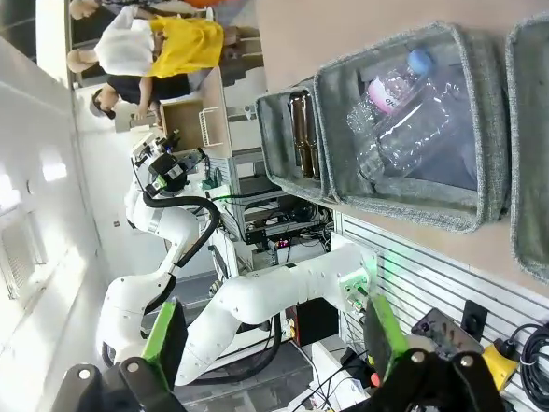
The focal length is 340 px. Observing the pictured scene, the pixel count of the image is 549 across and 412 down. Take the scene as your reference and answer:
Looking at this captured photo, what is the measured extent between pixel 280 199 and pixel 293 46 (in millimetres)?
1855

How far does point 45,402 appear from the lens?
6.213ft

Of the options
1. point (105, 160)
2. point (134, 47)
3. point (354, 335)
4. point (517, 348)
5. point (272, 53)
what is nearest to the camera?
point (517, 348)

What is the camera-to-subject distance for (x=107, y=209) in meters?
5.07

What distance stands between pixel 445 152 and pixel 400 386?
39.2 cm

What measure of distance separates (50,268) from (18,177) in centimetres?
97.8

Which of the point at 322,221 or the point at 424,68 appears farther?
the point at 322,221

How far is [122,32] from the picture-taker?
1917mm

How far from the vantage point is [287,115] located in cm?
80.7

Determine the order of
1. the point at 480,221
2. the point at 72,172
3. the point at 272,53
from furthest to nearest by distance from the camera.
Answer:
the point at 72,172, the point at 272,53, the point at 480,221

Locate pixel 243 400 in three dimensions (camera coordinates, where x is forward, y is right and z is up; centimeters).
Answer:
(332.2, -34.1, -215.9)

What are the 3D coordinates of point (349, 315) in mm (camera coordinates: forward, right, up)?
(942, 222, -320)

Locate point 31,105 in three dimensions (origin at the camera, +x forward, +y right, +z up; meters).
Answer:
(3.091, -2.815, 1.207)

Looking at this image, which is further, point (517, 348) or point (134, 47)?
point (134, 47)

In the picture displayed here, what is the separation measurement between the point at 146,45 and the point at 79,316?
300.2 cm

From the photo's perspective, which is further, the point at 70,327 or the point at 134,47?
the point at 70,327

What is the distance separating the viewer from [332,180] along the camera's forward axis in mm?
539

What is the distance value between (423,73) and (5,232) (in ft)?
9.82

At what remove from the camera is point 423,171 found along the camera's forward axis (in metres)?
0.45

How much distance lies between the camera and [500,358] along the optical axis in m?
0.45

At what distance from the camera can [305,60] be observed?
2.331 ft

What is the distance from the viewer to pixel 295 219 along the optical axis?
2498 mm

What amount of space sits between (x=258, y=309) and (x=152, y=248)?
5.04 metres
